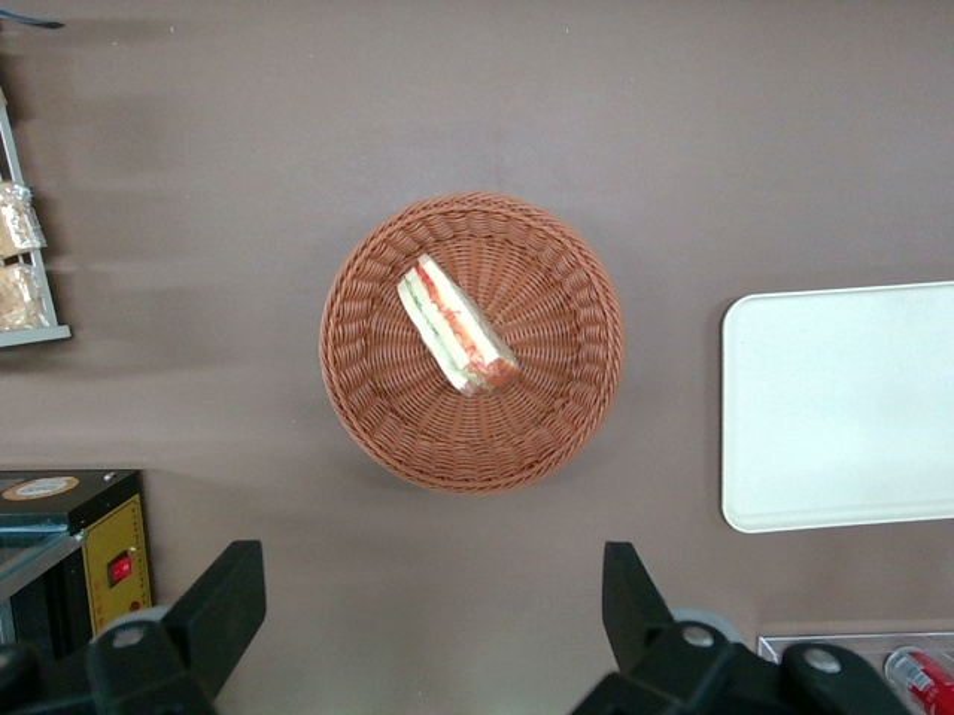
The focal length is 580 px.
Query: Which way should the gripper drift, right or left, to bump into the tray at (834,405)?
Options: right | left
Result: right
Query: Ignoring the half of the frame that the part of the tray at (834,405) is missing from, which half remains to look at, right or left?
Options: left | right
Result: right
